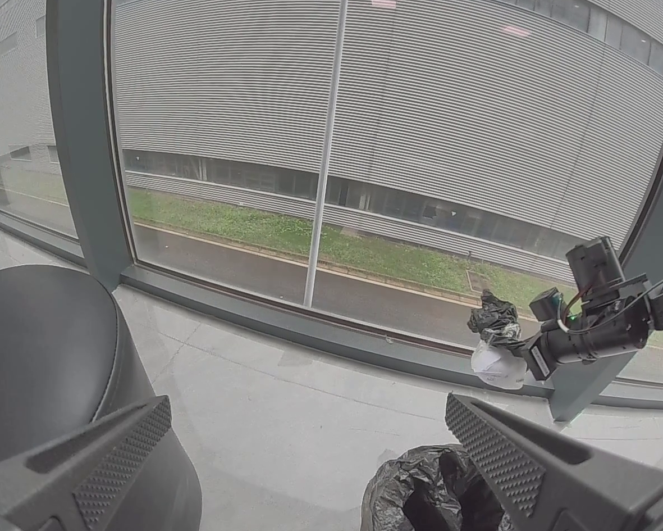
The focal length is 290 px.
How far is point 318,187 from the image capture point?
1.640 feet

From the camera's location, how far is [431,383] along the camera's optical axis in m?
0.563

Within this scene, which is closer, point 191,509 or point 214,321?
point 191,509

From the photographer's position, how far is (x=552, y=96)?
343 millimetres

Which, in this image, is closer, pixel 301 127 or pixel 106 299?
pixel 106 299

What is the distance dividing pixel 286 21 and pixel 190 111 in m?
0.239

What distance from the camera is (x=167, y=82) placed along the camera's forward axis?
44.2 centimetres

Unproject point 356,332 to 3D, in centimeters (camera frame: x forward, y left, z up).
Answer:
(60.9, -5.4, -14.0)

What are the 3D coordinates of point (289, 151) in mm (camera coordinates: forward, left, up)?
(476, 69, 195)

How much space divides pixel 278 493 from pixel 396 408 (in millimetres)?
255

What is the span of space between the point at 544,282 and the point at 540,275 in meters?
0.024

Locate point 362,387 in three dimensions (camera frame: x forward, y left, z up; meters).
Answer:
(0.539, -0.061, -0.233)

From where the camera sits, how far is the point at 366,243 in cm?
53.6

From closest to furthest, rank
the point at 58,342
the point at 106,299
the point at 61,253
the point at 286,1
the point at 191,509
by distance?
the point at 58,342 < the point at 106,299 < the point at 191,509 < the point at 286,1 < the point at 61,253

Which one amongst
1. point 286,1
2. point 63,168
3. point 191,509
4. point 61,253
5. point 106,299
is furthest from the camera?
point 61,253

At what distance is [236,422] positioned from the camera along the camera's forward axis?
1.459ft

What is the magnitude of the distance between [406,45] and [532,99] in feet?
0.673

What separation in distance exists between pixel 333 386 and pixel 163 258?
0.519 meters

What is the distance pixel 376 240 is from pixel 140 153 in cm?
53.5

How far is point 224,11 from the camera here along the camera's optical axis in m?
0.362

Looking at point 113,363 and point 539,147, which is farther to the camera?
point 539,147

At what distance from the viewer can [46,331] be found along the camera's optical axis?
0.450ft

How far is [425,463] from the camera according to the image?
0.255m
